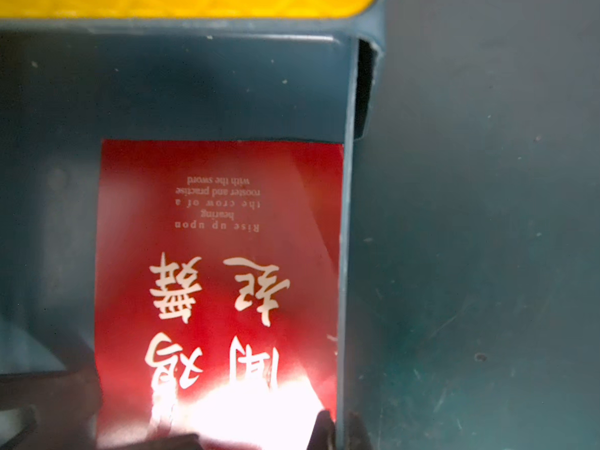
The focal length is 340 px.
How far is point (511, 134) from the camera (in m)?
0.145
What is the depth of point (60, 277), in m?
0.149
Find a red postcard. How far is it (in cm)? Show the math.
Position in the image: (218, 232)
Opposite edges: (95, 328), (336, 335)
Size in the image = √((336 - 95)² + (335 - 328)²) = 241 px
True size ≈ 10.2 cm
Distance = focal length · true size / size in the image = 340 · 10.2 / 241 = 14.4 cm
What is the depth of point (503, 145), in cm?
14.5
